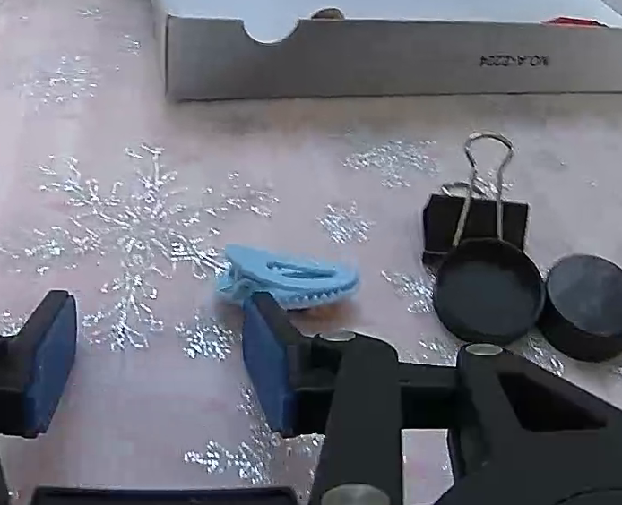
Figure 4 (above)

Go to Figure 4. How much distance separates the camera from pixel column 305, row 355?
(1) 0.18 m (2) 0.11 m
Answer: (2) 0.11 m
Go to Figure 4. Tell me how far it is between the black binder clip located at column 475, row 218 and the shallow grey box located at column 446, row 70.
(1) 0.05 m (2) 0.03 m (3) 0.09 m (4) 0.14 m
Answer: (3) 0.09 m
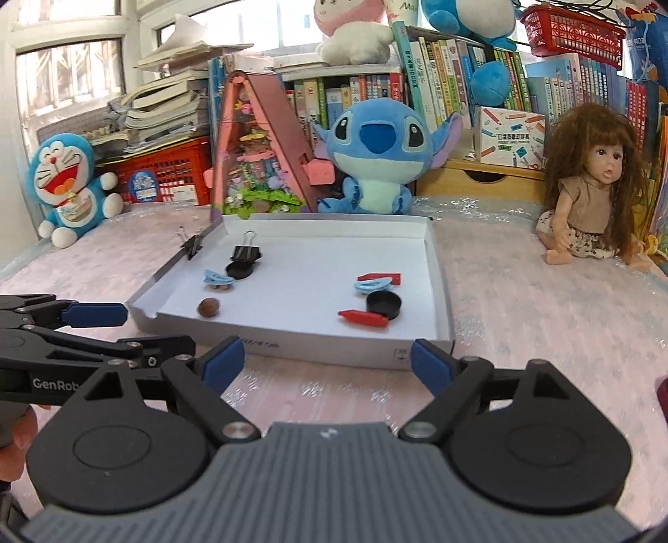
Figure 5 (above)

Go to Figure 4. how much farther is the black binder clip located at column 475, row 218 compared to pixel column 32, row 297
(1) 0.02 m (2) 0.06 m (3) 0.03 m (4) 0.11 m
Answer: (3) 0.03 m
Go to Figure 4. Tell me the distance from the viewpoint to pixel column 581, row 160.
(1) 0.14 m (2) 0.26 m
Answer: (2) 0.26 m
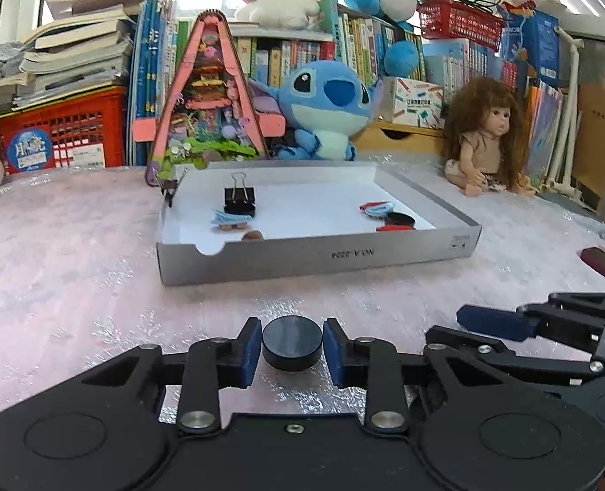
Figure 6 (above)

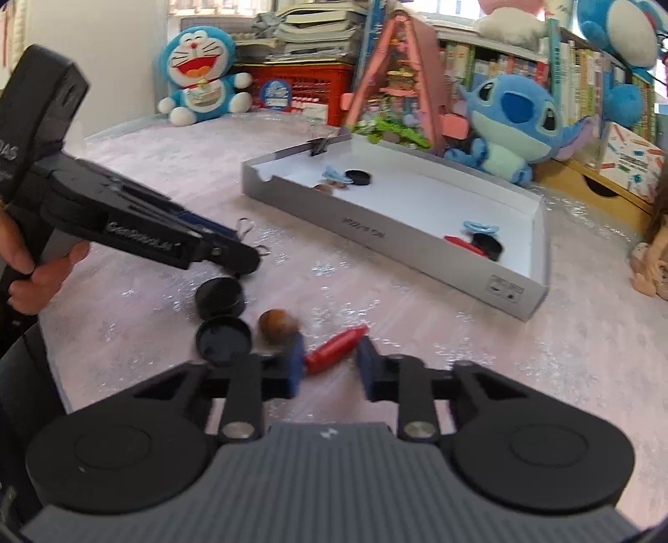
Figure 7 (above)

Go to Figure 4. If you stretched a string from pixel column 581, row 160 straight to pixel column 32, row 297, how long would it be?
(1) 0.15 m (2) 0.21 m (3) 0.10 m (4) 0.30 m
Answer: (2) 0.21 m
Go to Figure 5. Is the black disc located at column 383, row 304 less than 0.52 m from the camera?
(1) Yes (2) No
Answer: (1) Yes
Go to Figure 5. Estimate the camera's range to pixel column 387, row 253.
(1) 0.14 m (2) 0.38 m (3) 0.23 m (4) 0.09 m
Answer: (2) 0.38 m
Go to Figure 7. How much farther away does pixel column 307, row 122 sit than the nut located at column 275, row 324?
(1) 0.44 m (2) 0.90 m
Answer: (1) 0.44 m
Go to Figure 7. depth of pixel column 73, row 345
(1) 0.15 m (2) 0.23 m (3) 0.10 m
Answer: (1) 0.15 m
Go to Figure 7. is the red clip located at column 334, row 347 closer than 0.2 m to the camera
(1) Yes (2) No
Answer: (1) Yes
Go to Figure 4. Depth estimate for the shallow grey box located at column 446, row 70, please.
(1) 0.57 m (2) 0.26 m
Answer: (2) 0.26 m
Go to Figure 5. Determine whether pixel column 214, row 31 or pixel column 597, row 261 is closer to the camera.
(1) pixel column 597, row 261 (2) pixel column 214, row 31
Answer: (1) pixel column 597, row 261
